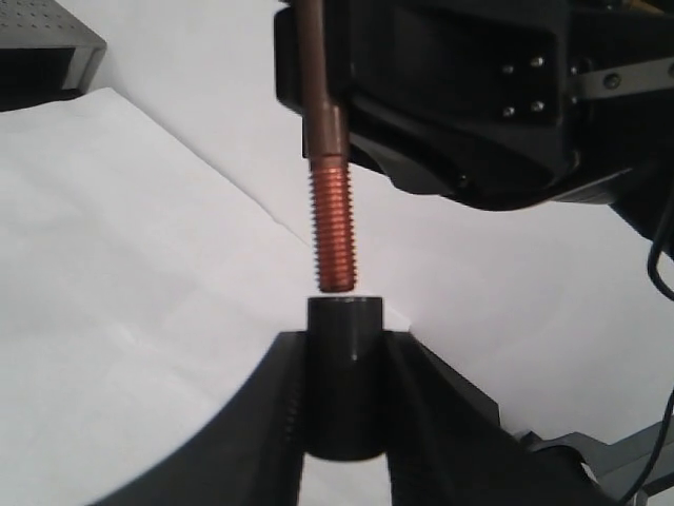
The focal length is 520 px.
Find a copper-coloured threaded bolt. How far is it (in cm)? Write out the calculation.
Position in the image: (333, 221)
Endpoints: (330, 157), (337, 292)
Apparent span = sqrt((337 - 330)^2 + (292 - 157)^2) = 135 px
Real span: about 2.8 cm
Distance = focal length * real span / apparent span = 520 * 2.8 / 135 = 10.8 cm
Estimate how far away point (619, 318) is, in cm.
72.0
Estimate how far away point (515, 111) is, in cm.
13.2
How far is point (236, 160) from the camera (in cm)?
77.7
